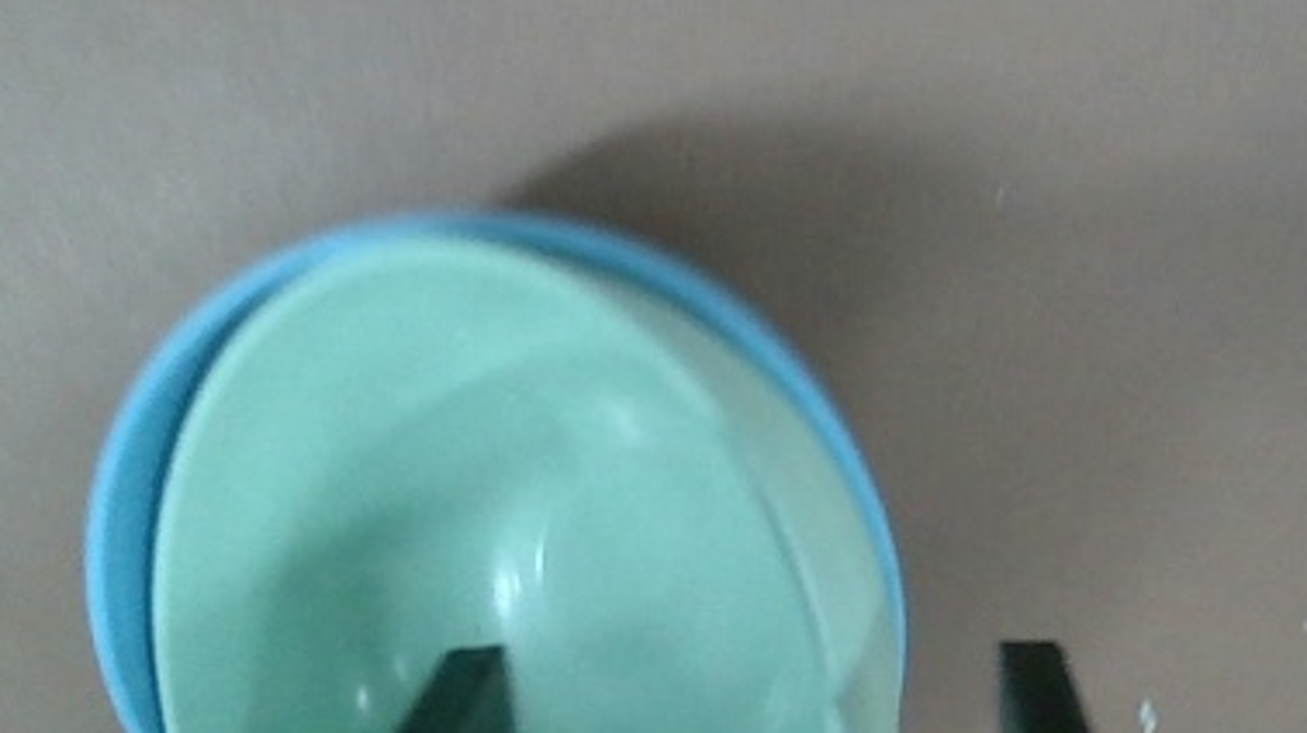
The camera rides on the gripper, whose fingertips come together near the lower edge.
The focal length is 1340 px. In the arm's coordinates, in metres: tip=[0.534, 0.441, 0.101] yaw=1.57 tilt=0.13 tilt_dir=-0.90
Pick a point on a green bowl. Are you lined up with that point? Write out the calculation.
Green bowl: at (454, 444)
Going straight down, the gripper lands at: (779, 615)
Error right in the picture: about -0.059 m
Error up in the picture: about 0.010 m
Picture right, in the arm's axes = (cos(yaw), sin(yaw)) = (cos(1.57), sin(1.57)) = (0.001, 1.000)
Picture up, in the arm's axes = (-sin(yaw), cos(yaw)) = (-1.000, 0.001)
Move = error right * picture right + error up * picture up = -0.059 * (0.001, 1.000) + 0.010 * (-1.000, 0.001) = (-0.010, -0.059) m
Goal = tip + move = (0.534, 0.441) + (-0.010, -0.059) = (0.524, 0.382) m
Length of the move = sqrt((-0.010)^2 + (-0.059)^2) = 0.060 m
Lined up (within 0.02 m)? 0.060 >= 0.02, so no
